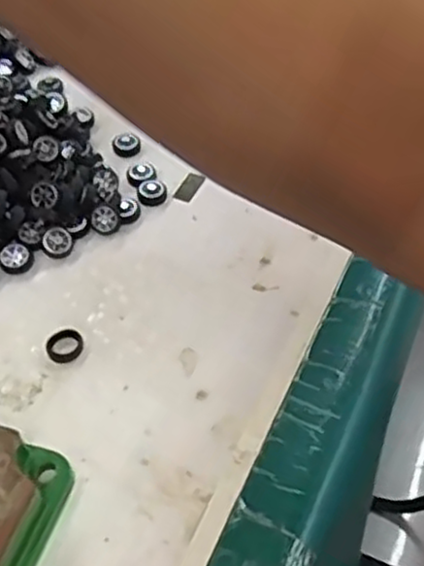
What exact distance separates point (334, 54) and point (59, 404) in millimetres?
266

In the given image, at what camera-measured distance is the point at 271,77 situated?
0.20m

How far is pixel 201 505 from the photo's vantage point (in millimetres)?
362

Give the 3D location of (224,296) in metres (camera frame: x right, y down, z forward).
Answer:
(0.009, 0.008, 0.446)

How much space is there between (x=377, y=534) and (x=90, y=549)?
0.92m

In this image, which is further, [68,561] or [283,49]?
[68,561]

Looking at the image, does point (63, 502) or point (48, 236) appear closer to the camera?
point (63, 502)

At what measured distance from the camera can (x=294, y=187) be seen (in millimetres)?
234

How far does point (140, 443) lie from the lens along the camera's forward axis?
1.263 ft

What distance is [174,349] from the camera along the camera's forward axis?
42.1cm

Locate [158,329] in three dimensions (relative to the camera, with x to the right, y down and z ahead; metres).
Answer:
(-0.030, 0.027, 0.432)

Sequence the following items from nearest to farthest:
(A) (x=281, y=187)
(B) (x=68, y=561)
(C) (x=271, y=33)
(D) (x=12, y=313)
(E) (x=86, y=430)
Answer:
(C) (x=271, y=33)
(A) (x=281, y=187)
(B) (x=68, y=561)
(E) (x=86, y=430)
(D) (x=12, y=313)

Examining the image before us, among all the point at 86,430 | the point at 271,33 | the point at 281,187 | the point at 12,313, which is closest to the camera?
the point at 271,33

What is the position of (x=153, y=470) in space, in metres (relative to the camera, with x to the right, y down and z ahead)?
(-0.029, 0.094, 0.375)

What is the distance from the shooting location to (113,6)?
20.0cm

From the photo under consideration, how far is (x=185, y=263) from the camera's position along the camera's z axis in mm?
461

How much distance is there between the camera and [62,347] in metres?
0.42

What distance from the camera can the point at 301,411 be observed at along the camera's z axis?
0.39 m

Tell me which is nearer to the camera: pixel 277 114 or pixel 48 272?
pixel 277 114

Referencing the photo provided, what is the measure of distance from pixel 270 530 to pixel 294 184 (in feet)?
0.63

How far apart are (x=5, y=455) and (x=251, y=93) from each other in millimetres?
221

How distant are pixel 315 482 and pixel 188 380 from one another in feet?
0.29

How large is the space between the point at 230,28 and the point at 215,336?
249 mm
